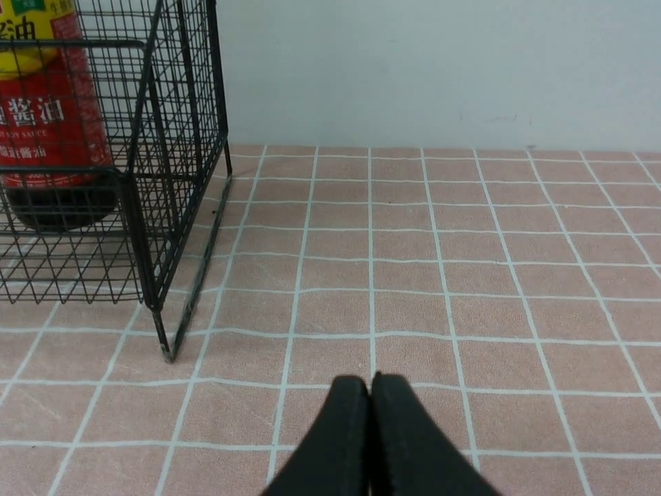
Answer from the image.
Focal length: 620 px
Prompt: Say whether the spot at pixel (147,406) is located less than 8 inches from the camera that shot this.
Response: no

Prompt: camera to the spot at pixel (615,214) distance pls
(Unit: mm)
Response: 522 millimeters

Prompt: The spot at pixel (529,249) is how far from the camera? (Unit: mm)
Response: 478 millimeters

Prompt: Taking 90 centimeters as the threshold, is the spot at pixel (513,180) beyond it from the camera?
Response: no

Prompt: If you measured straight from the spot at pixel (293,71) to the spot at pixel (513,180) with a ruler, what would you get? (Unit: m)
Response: 0.232 meters

